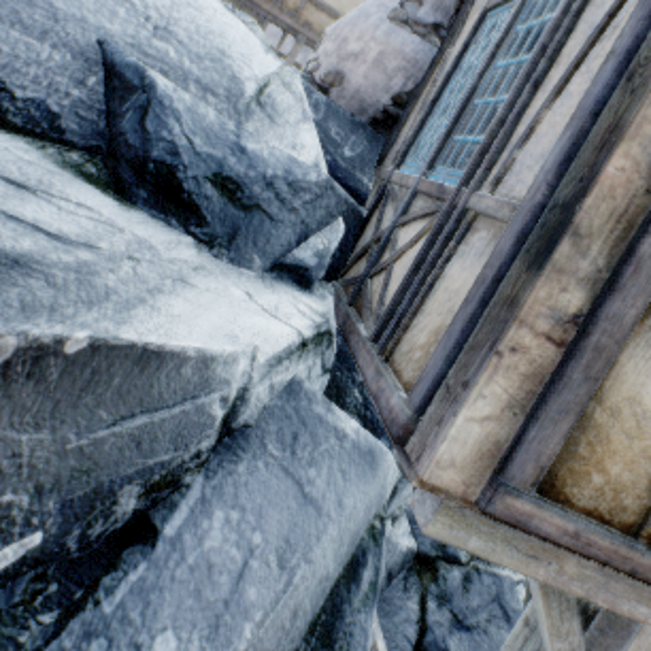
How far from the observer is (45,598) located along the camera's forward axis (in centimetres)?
292

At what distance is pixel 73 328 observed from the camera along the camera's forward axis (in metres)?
2.25

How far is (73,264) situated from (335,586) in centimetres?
277

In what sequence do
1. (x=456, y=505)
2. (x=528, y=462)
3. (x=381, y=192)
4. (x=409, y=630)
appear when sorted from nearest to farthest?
(x=528, y=462), (x=456, y=505), (x=381, y=192), (x=409, y=630)

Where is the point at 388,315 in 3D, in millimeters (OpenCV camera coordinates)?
(349, -56, 3567)

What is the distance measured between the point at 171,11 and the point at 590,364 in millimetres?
3504

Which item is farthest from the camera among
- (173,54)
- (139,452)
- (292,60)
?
(292,60)

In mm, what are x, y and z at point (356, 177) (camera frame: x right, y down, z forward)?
(287, -1239, 5648)

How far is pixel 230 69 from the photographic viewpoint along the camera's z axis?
4529 mm

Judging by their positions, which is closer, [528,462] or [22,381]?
[22,381]

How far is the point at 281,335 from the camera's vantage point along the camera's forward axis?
3632 mm

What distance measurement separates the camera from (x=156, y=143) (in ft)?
12.1

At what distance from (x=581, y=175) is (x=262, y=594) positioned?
2.47m

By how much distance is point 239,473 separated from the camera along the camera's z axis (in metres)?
3.51

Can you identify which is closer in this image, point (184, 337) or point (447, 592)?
point (184, 337)

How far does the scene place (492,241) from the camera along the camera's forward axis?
282 cm

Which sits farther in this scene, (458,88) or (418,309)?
(458,88)

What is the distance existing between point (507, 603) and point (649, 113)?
497 centimetres

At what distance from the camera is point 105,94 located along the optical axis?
3.78 metres

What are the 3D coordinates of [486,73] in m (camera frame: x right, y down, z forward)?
(1.02, -1.59, 4.11)

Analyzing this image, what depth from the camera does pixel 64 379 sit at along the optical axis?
2326 mm

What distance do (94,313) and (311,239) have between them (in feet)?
7.36

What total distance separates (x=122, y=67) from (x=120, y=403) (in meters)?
2.01
